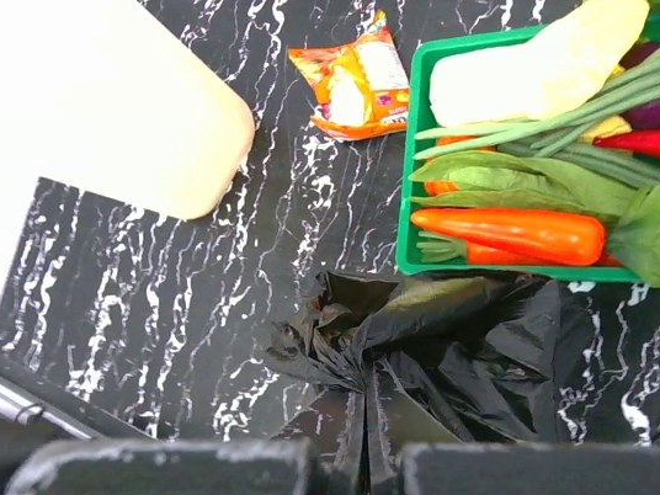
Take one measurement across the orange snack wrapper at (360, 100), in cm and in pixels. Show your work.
Physical size: about 11.6 cm
Edge pixels: (340, 46), (374, 137)
Size in the image = sqrt((374 - 340)^2 + (137 - 46)^2) = 97 px
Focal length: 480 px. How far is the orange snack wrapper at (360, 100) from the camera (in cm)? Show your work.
Distance = focal length * physical size / size in the image = 480 * 11.6 / 97 = 57.4 cm
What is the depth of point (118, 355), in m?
0.683
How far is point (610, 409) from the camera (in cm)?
45.5
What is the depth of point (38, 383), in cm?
73.9
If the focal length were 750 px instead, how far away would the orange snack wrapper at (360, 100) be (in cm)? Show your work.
Distance = focal length * physical size / size in the image = 750 * 11.6 / 97 = 89.7 cm
